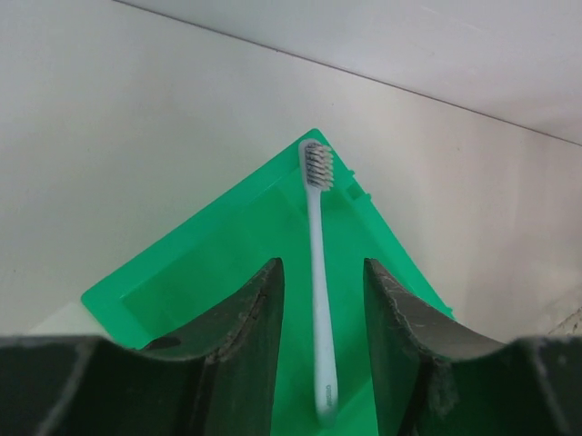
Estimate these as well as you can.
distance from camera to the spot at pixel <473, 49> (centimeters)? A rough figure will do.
22 cm
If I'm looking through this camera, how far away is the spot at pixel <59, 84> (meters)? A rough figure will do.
0.22 m
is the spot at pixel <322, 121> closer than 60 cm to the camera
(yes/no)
yes
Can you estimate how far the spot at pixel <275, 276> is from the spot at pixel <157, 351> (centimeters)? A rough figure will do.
6 cm
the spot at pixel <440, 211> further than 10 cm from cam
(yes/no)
yes
